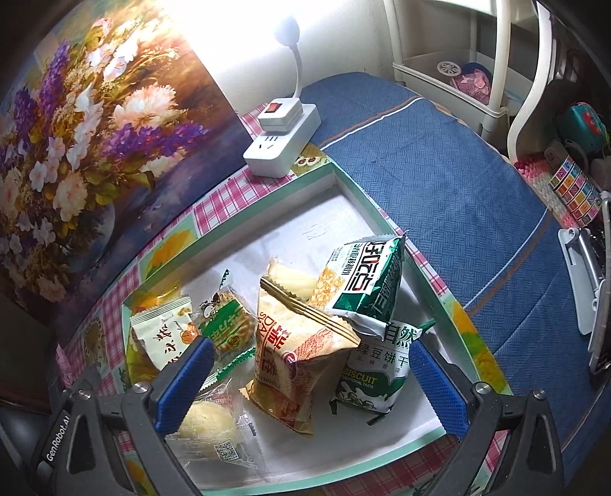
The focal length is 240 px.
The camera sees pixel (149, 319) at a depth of 17.4 cm.
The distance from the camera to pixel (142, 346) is 16.6 cm.
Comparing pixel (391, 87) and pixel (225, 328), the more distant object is pixel (391, 87).
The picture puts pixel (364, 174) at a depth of 21.9 cm.
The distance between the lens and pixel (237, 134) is 24.1 cm.
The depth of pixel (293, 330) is 12.2 cm.
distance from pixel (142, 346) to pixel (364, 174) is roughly 27.1 cm
